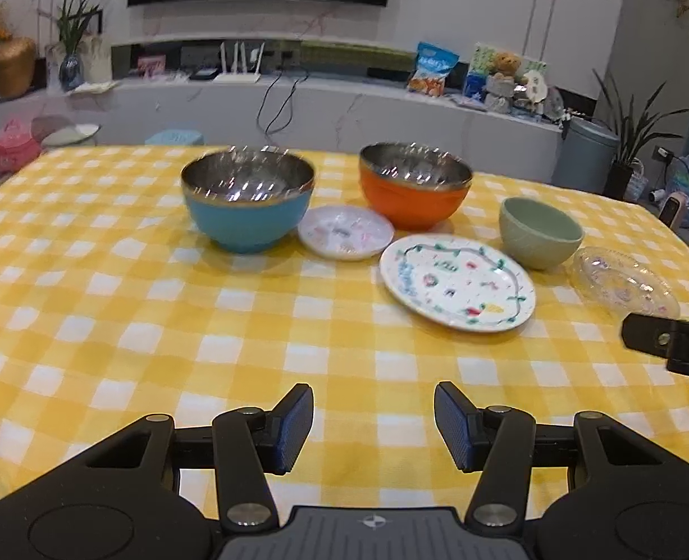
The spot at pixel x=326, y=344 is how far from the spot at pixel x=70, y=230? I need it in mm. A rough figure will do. Just about 323 mm.
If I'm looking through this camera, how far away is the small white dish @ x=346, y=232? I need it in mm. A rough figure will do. It's roughly 433 mm from the lens.
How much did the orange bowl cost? Can't tell from the photo.
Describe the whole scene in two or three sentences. A table covered in a yellow and white checked cloth holds blue, orange and green bowls along with a few plates and dishes. Behind it, a pale ledge along the wall holds a blue snack bag, a teddy bear and other small items. Dark gripper parts fill the bottom of the view, and a leafy plant stands on the right.
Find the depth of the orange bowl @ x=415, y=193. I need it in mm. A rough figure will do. It's about 401 mm away.
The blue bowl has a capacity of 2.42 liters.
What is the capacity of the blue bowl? The blue bowl has a capacity of 2.42 liters.
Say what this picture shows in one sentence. Several bowls and plates sit on a table with a yellow and white checked cloth, with a black gripper at the bottom of the view.
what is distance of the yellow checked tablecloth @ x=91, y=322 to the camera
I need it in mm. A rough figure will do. I'd say 288 mm.
